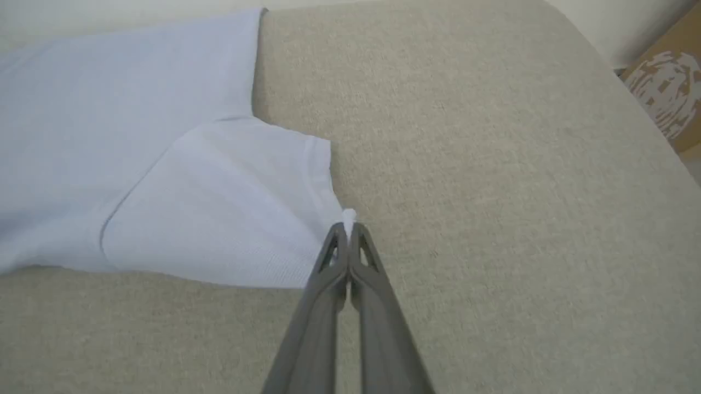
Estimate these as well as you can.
nearest pick (the point at (181, 171), the point at (266, 50)): the point at (181, 171)
nearest pick (the point at (129, 70), the point at (426, 310)): the point at (426, 310)
nearest pick (the point at (91, 375), the point at (500, 92)): the point at (91, 375)
distance camera to the point at (626, 265): 7.6 inches
real distance the point at (500, 92) to the point at (626, 265): 7.2 inches
